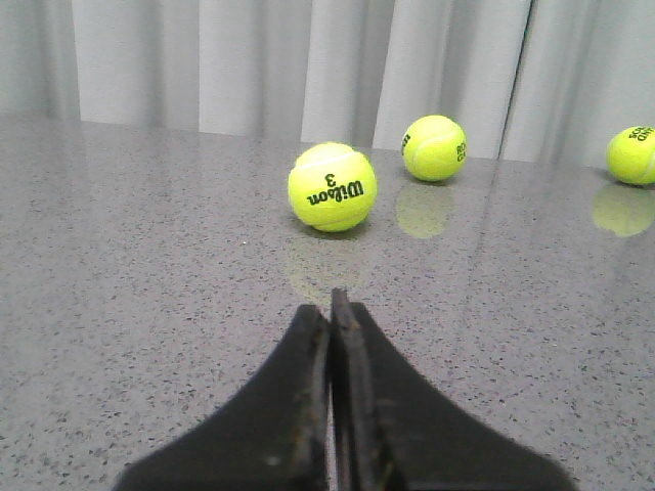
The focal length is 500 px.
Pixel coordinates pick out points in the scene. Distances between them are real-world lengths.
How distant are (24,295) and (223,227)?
15.0 centimetres

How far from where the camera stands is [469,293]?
33.3 centimetres

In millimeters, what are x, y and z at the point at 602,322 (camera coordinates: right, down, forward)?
(166, 61, 307)

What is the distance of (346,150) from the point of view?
39.4 centimetres

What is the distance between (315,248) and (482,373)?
166 mm

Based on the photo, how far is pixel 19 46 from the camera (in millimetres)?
676

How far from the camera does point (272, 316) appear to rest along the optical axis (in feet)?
0.968

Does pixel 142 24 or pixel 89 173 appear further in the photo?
pixel 142 24

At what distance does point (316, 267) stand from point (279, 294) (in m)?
0.045

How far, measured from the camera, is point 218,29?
24.80 inches

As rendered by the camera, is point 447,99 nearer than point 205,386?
No

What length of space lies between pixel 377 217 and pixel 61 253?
25.2cm

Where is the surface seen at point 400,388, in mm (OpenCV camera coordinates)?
(11, 26, 80)

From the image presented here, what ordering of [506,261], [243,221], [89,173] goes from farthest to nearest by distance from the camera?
[89,173] → [243,221] → [506,261]

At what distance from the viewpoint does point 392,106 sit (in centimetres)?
64.9

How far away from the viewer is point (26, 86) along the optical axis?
703 millimetres

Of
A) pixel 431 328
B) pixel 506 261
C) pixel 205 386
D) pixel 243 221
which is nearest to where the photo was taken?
pixel 205 386

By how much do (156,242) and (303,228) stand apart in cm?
11.6

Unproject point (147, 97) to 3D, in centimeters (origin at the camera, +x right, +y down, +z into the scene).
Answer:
(-24.9, -17.2, 69.6)

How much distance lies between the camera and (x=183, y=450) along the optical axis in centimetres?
6.2

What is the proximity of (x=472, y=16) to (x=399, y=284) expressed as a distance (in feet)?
1.363

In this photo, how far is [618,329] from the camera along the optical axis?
0.300m

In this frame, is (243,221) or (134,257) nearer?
(134,257)
